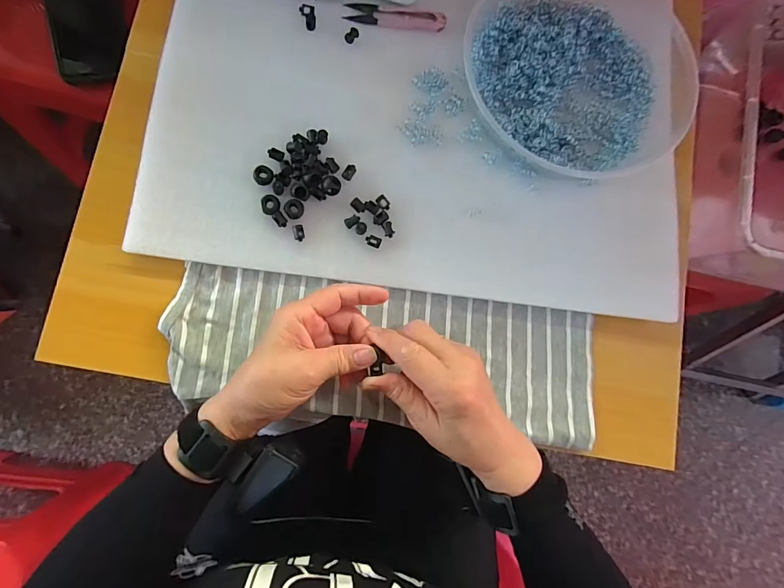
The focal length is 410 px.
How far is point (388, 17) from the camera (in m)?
0.407
